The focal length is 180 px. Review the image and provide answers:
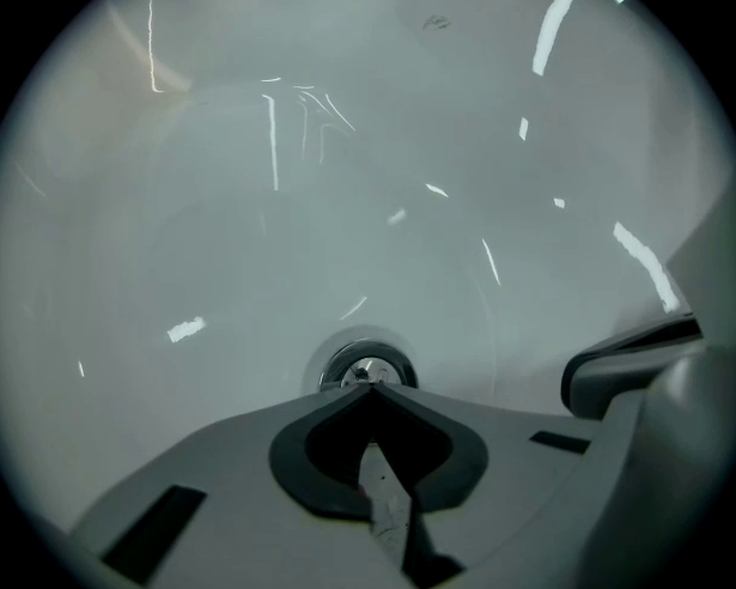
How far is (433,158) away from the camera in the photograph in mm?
165

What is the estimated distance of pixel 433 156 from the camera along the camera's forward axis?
16.5 centimetres

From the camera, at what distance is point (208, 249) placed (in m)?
0.12

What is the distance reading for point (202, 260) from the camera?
114 millimetres

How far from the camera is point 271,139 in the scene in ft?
0.47

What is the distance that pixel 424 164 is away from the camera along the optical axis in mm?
165

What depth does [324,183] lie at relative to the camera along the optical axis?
0.15 meters

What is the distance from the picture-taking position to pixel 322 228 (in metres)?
0.14

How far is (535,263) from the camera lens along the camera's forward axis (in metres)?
0.15

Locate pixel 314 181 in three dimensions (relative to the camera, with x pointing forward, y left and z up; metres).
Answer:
(0.150, 0.050, 0.107)
